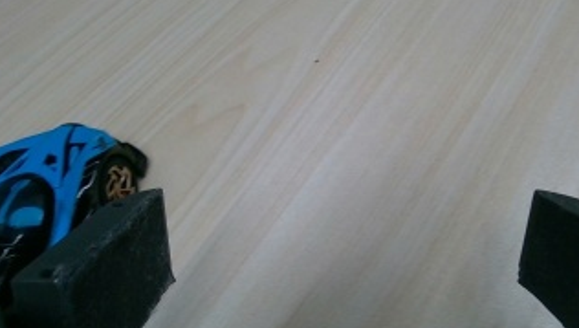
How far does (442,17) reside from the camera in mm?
181

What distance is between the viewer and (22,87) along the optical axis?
0.229 metres

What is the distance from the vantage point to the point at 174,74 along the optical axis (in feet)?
0.665

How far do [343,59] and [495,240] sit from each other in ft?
0.334

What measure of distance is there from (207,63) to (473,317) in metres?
0.161

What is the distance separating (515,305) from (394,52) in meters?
0.113

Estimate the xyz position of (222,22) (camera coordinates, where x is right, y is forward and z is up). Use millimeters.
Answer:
(-35, 217, 75)

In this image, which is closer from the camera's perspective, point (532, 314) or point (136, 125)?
point (532, 314)

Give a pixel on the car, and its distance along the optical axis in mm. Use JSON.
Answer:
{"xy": [13, 195], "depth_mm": 143}

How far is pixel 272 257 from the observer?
13.5cm

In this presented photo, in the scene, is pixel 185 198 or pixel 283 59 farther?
pixel 283 59

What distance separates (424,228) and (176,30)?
17.1cm

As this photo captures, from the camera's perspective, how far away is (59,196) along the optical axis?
0.139m

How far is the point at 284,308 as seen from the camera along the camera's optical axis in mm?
124

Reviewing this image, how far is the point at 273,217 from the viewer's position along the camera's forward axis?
144mm

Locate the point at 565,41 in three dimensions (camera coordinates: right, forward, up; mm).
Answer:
(112, 157, 50)

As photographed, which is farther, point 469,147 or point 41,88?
point 41,88

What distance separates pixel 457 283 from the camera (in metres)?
0.116
